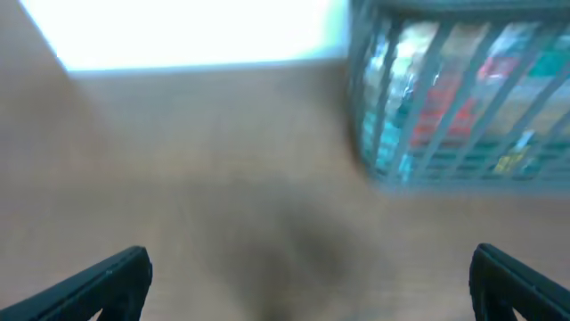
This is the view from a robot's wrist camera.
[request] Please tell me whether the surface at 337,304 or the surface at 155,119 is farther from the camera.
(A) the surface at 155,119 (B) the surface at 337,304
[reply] (A)
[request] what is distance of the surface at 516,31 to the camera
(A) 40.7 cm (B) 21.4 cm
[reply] (B)
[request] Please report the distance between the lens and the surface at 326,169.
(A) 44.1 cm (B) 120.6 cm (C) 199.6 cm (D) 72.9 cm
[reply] (A)
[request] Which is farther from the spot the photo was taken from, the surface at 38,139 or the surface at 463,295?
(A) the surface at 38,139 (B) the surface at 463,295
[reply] (A)
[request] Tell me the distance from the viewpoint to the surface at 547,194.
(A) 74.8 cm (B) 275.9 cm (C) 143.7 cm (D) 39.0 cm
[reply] (D)
